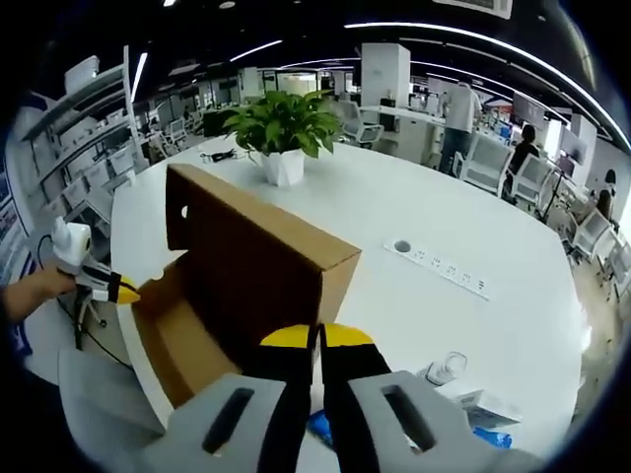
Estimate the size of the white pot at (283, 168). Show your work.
True span ≈ 13.4 cm
Opposite edges: (264, 172), (303, 166)
Span in the image = √((303 − 264)² + (172 − 166)²) = 39 px
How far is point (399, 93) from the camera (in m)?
4.111
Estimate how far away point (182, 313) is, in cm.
31.8
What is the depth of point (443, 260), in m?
0.409
